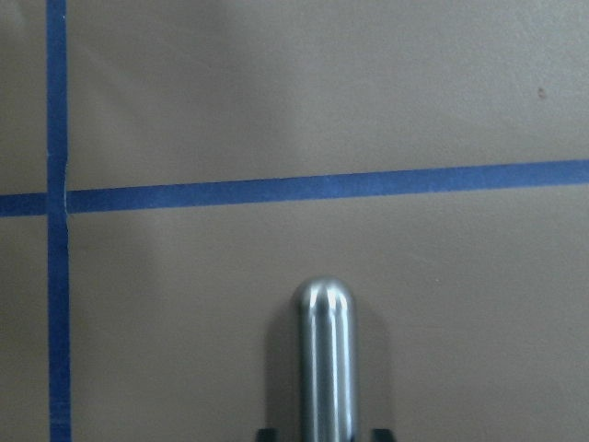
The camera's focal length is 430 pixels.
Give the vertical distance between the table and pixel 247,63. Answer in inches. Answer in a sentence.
It's 0.0 in up.
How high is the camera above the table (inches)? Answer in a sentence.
It's 6.9 in up.
